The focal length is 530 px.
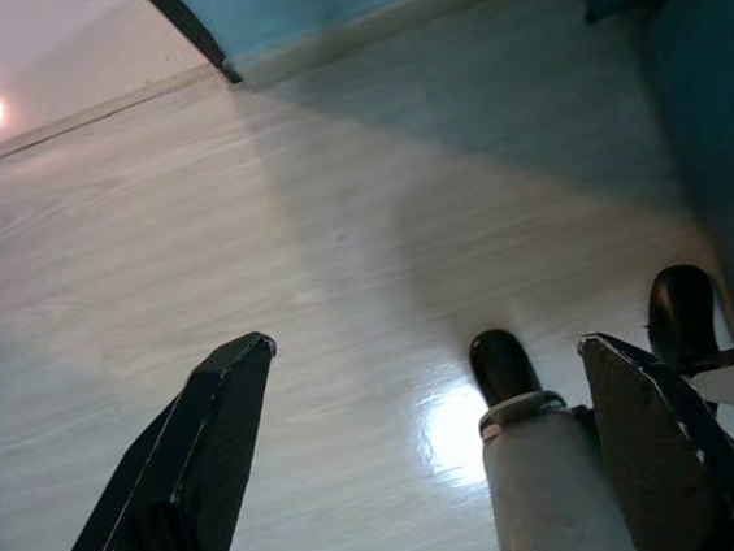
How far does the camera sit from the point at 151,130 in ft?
2.175

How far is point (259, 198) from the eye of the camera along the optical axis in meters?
0.648

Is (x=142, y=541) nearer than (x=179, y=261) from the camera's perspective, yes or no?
Yes

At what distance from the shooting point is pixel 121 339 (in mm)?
668

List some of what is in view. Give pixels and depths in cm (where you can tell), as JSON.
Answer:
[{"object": "robot leg", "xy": [541, 478]}, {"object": "wood floor", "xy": [294, 295], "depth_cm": 64.4}]

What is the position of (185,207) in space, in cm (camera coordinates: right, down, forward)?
(-22.3, -8.4, 65.6)

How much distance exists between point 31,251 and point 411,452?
0.538 metres

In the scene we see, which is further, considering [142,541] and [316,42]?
[316,42]

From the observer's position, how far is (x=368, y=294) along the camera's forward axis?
0.638 meters

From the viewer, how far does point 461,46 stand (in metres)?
0.618

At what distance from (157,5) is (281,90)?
0.628 ft

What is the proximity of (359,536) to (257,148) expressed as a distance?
0.490 m

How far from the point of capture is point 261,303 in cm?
64.8

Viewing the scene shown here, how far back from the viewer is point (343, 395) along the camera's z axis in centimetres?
64.4

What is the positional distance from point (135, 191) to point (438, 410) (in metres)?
0.459

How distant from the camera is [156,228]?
2.168 feet

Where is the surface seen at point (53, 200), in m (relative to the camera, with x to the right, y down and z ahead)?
(-0.395, -0.094, 0.679)
